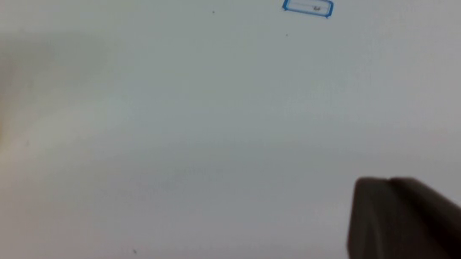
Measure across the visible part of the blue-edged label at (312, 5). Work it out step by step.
Physical size: about 3.7 cm
Endpoints: (284, 1), (333, 9)
Apparent size = sqrt((333 - 284)^2 + (9 - 1)^2) = 50 px
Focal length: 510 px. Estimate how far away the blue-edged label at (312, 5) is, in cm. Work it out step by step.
Distance = focal length * physical size / apparent size = 510 * 3.7 / 50 = 37.7 cm
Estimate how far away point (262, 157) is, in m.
0.288
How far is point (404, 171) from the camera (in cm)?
28.0
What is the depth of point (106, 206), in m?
0.266
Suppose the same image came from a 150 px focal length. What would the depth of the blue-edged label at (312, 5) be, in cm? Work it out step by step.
Distance = focal length * physical size / apparent size = 150 * 3.7 / 50 = 11.1 cm
